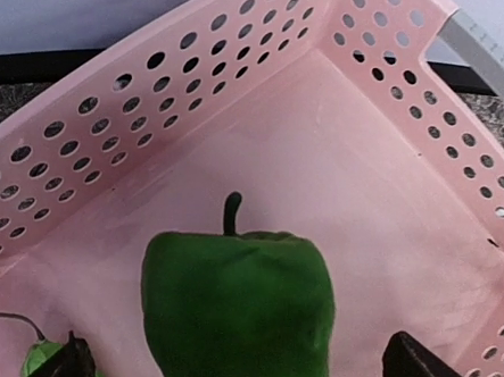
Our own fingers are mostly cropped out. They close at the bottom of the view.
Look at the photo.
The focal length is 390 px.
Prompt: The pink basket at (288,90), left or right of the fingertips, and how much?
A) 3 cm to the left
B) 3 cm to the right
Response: B

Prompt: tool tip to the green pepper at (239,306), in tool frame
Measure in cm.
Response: 0 cm to the left, 0 cm up, 2 cm forward

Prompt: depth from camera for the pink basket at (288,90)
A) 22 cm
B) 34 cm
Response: A

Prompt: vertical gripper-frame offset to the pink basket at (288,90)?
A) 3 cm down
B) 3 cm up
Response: B

